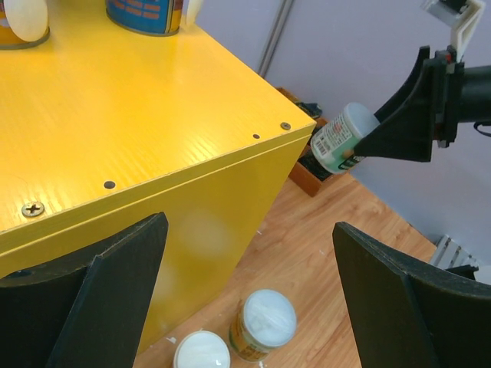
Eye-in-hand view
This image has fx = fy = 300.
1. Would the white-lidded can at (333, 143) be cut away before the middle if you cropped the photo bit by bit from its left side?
no
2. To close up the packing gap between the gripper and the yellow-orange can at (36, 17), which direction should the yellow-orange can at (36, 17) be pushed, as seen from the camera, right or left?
right
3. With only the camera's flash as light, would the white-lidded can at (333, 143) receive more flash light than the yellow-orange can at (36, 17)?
no
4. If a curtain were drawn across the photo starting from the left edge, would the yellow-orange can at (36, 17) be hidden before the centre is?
yes
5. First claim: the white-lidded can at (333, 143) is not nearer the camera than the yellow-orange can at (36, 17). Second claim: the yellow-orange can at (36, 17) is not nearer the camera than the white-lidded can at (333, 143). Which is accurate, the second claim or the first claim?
the first claim
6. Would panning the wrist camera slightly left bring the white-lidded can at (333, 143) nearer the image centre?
no
